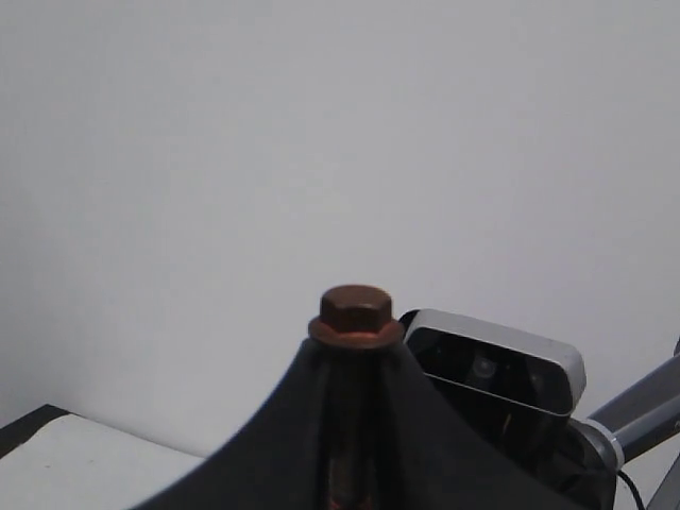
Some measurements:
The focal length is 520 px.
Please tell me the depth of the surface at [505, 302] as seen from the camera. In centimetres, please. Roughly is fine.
Estimated at 63 cm.
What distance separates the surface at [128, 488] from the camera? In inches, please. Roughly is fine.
Somewhere near 27 in.
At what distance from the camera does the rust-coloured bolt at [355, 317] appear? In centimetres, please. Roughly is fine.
Looks like 11 cm.
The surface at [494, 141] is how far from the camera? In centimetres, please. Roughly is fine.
Depth: 58 cm.
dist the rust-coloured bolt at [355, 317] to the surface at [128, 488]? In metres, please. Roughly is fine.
Looks like 0.71 m.
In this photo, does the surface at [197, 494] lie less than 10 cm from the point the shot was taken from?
Yes
